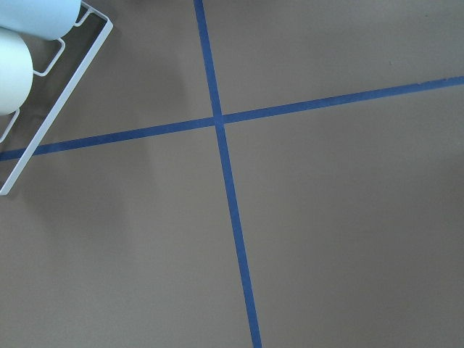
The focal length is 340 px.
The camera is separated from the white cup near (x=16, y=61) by 273 mm.
